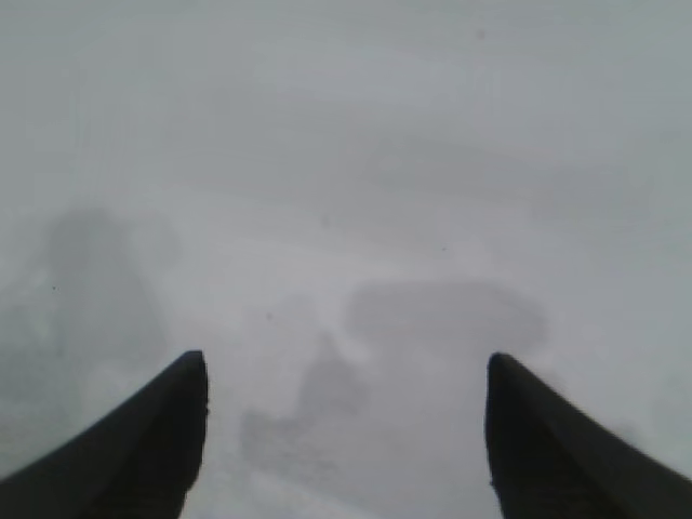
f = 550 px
What's the distance from my viewpoint to the spot at pixel x=612, y=127? Roughly is fine.
27 cm

How far is it from the spot at pixel x=612, y=127 over to the spot at pixel x=358, y=376? Roughly is fine.
17 cm

is the camera less than 10 cm away from the spot at pixel x=350, y=158
Yes or no?
no

Verify: the spot at pixel x=25, y=254 has smaller depth from the camera than the spot at pixel x=358, y=376. Yes or no?
no

How far is the spot at pixel x=622, y=307 from where the picture was taken? Roughly is fine.
25 cm

Please give distance of the spot at pixel x=350, y=158 from the spot at pixel x=622, y=307. Roughly is fine.
15 cm

Of the spot at pixel x=242, y=425 and the spot at pixel x=58, y=207, is the latter farther from the camera? Yes or no?
yes

